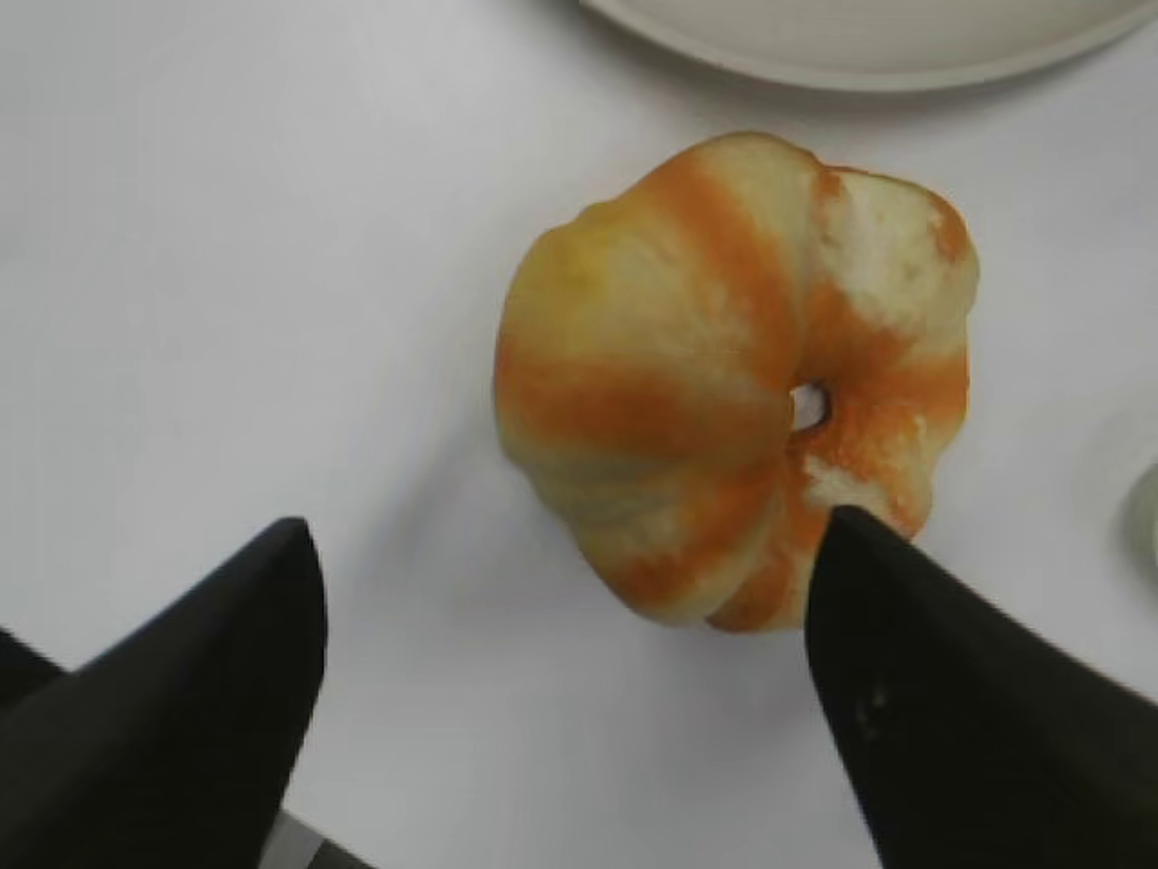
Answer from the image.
Please work out how wide the croissant at column 724, row 381 is. No need to be exact. 83 millimeters.
